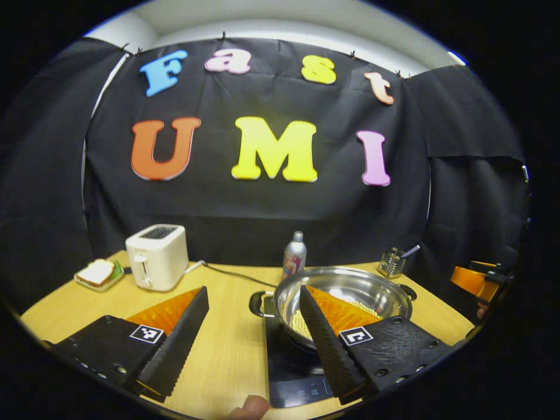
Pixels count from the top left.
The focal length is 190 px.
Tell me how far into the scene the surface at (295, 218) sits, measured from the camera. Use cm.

77.9 centimetres

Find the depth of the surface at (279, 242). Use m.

0.782 metres

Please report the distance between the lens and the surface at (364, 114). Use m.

0.755 metres

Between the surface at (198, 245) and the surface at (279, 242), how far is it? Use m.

0.339 metres

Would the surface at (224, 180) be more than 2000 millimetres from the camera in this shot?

No

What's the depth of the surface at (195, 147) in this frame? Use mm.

653 millimetres

